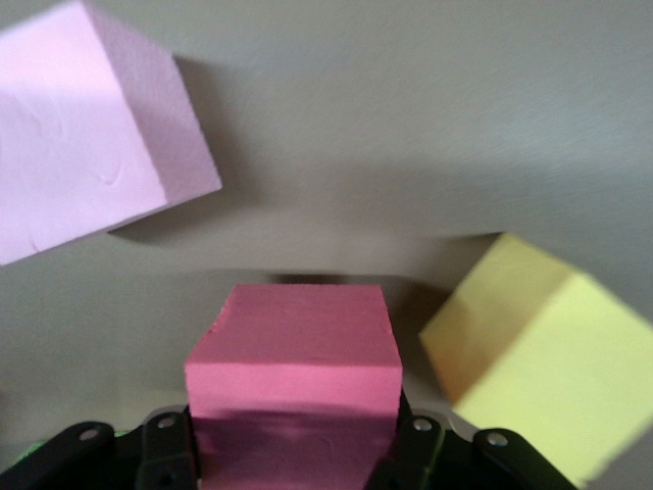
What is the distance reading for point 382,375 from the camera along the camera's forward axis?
0.381 feet

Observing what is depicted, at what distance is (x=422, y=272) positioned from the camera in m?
0.189

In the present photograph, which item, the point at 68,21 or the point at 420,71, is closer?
the point at 68,21

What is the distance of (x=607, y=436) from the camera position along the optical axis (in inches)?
5.49

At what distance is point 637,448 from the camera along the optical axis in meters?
0.212

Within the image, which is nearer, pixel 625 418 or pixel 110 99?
pixel 110 99

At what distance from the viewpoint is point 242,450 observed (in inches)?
4.85

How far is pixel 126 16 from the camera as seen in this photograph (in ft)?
0.534

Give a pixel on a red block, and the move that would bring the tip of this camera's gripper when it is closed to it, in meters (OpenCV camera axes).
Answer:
(292, 351), offset (-0.001, -0.031, -0.042)

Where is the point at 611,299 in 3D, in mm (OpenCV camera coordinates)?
(92, 16, 128)

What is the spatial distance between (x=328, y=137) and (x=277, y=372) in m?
0.104

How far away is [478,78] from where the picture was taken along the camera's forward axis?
0.167 meters

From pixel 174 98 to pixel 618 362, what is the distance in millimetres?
187

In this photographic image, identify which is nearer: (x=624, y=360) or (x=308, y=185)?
(x=624, y=360)

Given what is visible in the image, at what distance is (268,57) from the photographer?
0.544 ft

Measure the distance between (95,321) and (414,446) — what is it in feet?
0.556

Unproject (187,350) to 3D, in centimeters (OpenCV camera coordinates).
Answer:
(-7.2, 5.1, 20.0)

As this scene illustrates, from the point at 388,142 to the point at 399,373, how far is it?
0.102 m
